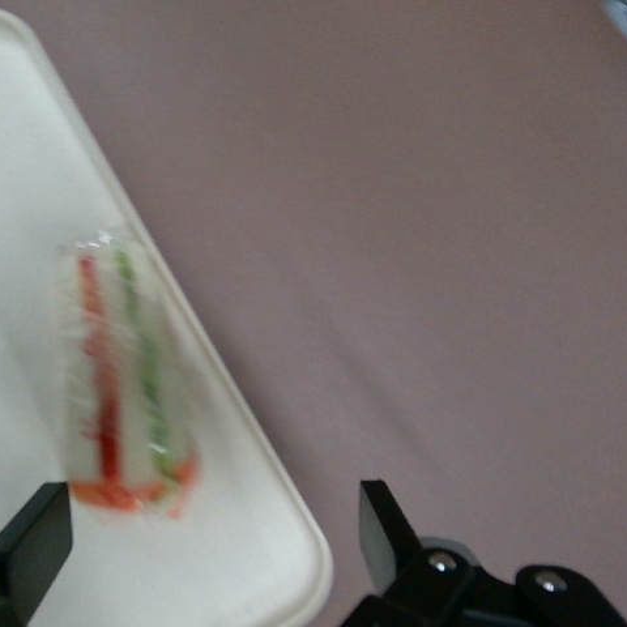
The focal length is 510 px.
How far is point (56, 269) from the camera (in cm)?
28.5
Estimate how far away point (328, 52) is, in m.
0.30
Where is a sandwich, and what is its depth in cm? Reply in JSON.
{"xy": [122, 382], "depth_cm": 24.6}
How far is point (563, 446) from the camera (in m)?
0.29
